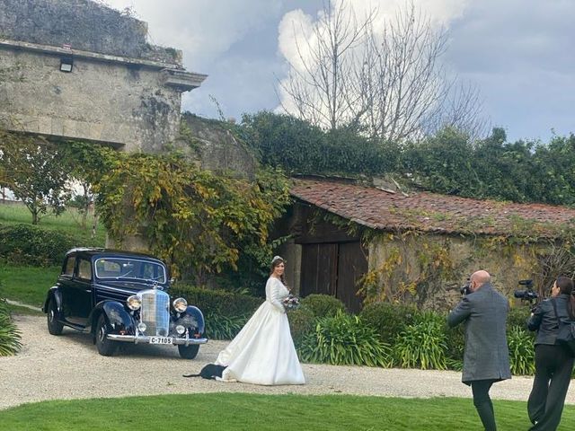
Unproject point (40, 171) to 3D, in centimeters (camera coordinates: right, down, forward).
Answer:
(-754, -136, 2695)

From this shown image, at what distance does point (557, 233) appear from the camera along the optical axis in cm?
1903

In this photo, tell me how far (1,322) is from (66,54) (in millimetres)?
7414

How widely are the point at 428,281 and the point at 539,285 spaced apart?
2417 mm

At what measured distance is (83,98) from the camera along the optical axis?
65.8ft

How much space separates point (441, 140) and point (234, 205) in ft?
26.0

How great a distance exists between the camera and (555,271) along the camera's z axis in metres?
19.0

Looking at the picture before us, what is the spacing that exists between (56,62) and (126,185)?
3175 millimetres

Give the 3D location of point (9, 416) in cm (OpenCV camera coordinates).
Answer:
(-274, 198, 870)

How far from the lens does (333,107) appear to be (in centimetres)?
3459

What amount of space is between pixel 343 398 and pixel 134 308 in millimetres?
4613

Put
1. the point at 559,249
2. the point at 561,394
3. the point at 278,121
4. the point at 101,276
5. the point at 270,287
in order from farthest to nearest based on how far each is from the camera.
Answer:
the point at 278,121 → the point at 559,249 → the point at 101,276 → the point at 270,287 → the point at 561,394

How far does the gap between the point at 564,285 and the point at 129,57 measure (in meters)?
13.8

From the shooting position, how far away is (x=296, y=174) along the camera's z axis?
77.5 ft

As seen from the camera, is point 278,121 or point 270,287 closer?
point 270,287

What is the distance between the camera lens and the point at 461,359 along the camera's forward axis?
15.9 m

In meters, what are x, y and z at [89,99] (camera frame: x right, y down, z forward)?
(-4.52, -2.65, 20.12)

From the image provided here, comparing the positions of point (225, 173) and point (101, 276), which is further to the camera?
point (225, 173)

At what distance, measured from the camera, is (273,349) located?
11922 mm

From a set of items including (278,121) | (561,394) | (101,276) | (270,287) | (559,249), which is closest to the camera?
(561,394)

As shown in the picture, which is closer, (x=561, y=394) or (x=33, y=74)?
(x=561, y=394)

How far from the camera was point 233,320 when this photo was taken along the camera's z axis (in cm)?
1784

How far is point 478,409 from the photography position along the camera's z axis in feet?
28.0
